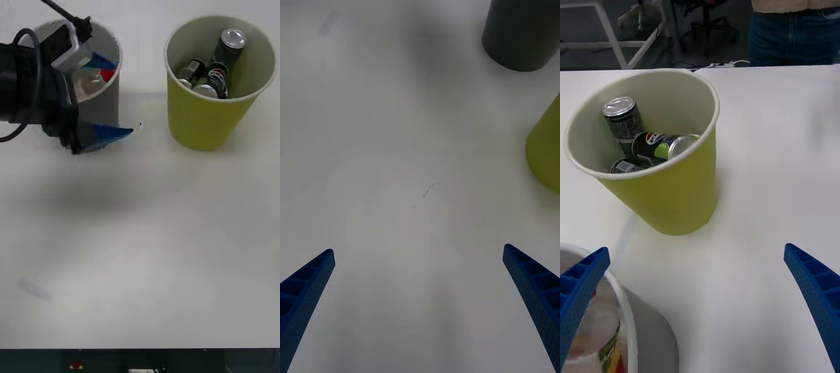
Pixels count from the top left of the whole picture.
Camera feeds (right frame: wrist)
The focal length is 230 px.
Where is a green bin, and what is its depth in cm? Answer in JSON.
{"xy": [671, 198], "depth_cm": 30.4}
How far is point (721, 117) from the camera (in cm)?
60.6
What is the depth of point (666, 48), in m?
2.703
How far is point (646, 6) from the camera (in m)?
2.859
